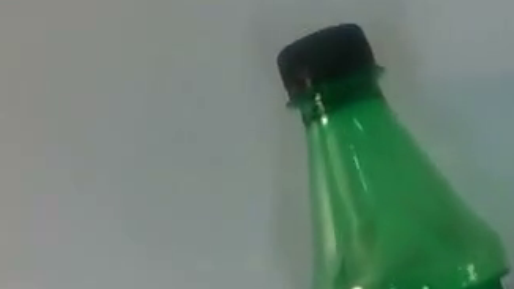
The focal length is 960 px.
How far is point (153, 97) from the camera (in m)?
0.31
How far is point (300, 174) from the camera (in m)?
0.32
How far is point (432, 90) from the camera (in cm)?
32.3
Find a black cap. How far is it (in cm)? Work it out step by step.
Position in the image: (333, 54)
Endpoints: (281, 73), (368, 42)
Span in the image = √((368 − 281)² + (73 − 42)²) = 92 px
Physical span ≈ 2.8 cm
Distance = focal length × physical span ÷ span in the image = 960 × 2.8 ÷ 92 = 29.2 cm
